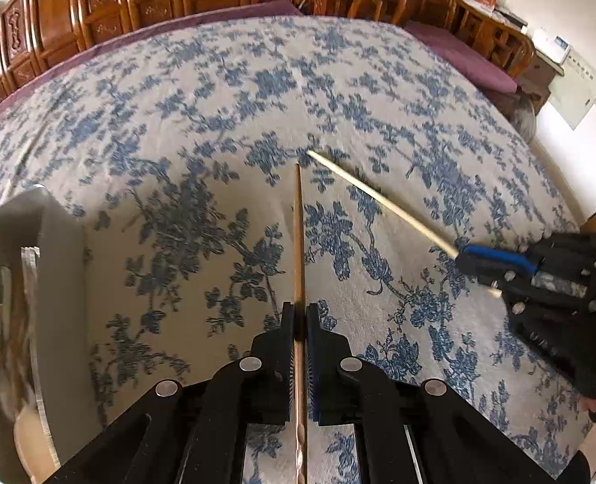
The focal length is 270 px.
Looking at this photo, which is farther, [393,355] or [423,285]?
[423,285]

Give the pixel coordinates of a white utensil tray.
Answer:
(58, 279)

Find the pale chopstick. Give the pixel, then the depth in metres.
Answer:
(378,199), 0.196 metres

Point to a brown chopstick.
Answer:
(298,243)

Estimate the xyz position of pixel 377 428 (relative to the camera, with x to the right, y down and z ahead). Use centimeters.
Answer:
(2.0, 4.8, 5.5)

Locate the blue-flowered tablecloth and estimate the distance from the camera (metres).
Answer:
(344, 89), 0.268 metres

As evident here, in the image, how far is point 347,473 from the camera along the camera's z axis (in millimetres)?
112

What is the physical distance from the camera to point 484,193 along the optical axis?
0.217 meters

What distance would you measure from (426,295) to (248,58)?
1.114 ft

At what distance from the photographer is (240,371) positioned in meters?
0.078

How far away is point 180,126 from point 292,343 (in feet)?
0.728

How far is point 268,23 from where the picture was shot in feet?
1.228

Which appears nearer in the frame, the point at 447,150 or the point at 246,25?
the point at 447,150

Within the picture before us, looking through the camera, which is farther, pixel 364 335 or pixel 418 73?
pixel 418 73

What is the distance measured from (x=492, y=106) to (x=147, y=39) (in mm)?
622

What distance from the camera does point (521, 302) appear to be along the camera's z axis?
11.1cm

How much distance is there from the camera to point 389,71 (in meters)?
0.308

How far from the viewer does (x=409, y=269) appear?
17.4 cm

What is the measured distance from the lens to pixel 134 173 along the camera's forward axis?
7.62 inches

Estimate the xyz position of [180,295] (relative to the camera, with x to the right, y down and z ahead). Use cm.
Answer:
(-7.2, 3.3, 15.4)

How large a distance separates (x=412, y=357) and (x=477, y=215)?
0.142m
